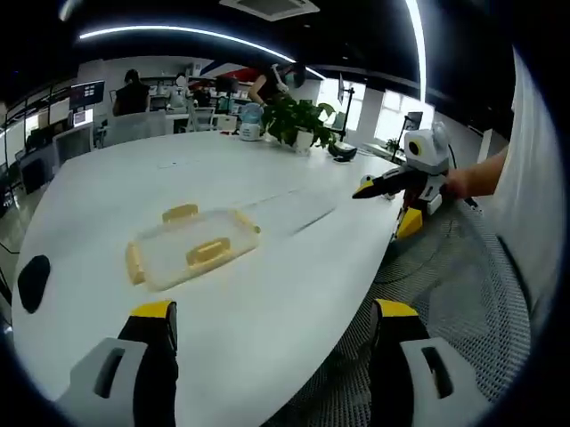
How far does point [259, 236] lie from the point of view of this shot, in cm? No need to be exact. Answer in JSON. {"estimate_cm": 30}
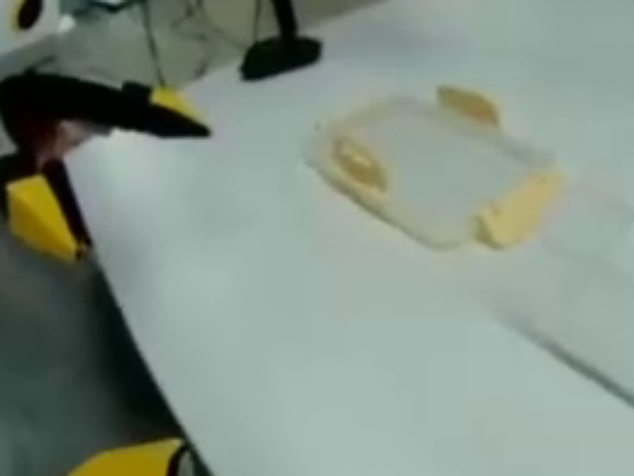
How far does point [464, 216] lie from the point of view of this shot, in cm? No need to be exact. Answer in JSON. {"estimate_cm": 30}
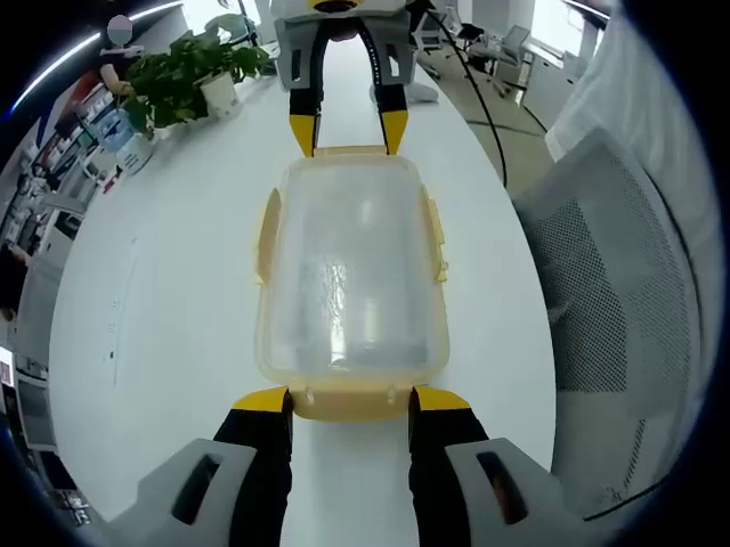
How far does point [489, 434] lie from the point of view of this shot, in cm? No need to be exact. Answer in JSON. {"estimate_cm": 16}
